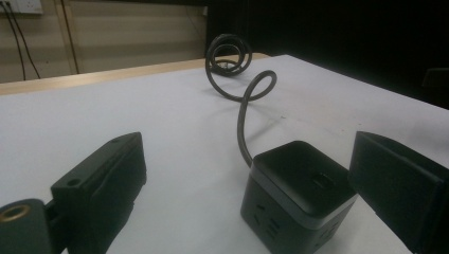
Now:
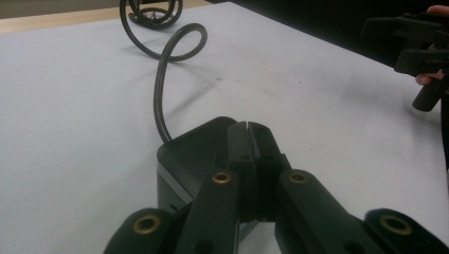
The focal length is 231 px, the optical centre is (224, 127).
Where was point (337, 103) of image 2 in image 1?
hidden
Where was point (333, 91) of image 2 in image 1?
[395, 134]
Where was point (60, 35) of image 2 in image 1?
[158, 79]
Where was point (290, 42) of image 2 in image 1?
[347, 89]
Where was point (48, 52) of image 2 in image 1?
[150, 91]
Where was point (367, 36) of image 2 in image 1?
[431, 82]
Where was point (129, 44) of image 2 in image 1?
[207, 87]
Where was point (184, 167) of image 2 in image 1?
[275, 172]
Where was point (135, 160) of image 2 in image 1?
[219, 175]
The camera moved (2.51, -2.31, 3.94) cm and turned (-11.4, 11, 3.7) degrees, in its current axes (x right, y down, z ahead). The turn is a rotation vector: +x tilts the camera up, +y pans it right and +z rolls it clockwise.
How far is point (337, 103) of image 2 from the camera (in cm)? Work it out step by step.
In image 1: hidden, so can't triangulate
Depth ≈ 31.7 cm
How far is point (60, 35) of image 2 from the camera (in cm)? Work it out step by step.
In image 1: (158, 79)
Lens distortion: small
With the camera's turn undone = (158, 79) rotated by (11.4, -11, -3.7) degrees = (95, 29)
Parallax in x = 95 - 60 = 35 px
Pixels from centre = 95 - 224 = -129 px
Depth = (focal length × move right - pixels from centre × move ahead) / parallax = (231 × 2.51 - (-129) × 3.94) / 35 = (579.81 - (-508.26)) / 35 = 1088.07 / 35 = 31.1 cm
